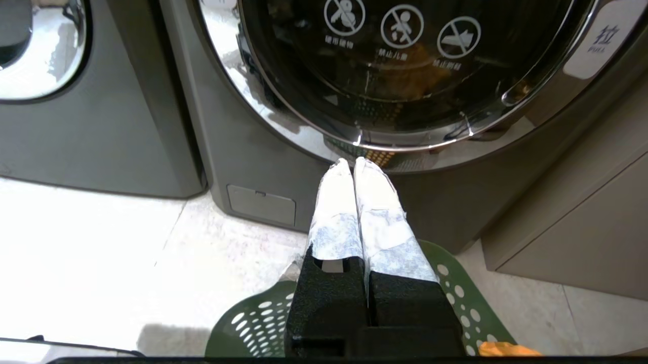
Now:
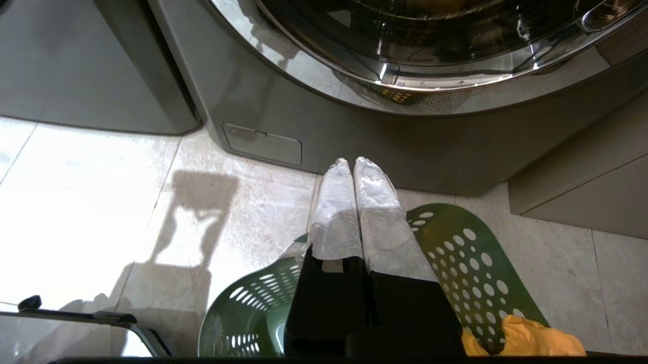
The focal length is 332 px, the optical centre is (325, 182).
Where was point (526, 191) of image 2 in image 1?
[496, 247]
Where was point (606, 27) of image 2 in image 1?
[518, 102]
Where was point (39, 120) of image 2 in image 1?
[60, 184]
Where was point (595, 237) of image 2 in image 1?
[567, 292]
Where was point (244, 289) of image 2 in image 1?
[243, 318]
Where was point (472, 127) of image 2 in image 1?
[439, 184]
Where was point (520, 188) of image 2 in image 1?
[491, 244]
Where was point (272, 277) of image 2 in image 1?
[269, 307]
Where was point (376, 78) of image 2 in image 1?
[359, 141]
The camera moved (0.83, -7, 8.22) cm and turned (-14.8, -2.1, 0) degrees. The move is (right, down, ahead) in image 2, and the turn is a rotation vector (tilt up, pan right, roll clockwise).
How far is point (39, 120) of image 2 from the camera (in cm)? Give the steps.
In image 1: (60, 184)
Lens distortion: small
Corrected for the turn = (60, 184) rotated by (14.8, 2.1, 0) degrees = (71, 98)
Parallax in x = 71 − 39 = 32 px
Pixels from centre = 71 − 325 = -254 px
Depth = (focal length × move right − pixels from centre × move ahead) ÷ parallax = (332 × 0.83 − (-254) × 8.22) ÷ 32 = (275.56 − (-2087.88)) ÷ 32 = 2363.44 ÷ 32 = 73.9 cm
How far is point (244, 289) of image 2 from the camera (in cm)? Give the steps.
In image 1: (243, 318)
Lens distortion: small
Corrected for the turn = (243, 318) rotated by (14.8, 2.1, 0) degrees = (261, 225)
Parallax in y = 225 − 289 = -64 px
Pixels from centre = 225 − 182 = 43 px
Depth = (focal length × move down − pixels from centre × move ahead) ÷ parallax = (332 × (-7) − 43 × 8.22) ÷ (-64) = (-2324 − 353.46) ÷ (-64) = -2677.46 ÷ (-64) = 41.8 cm
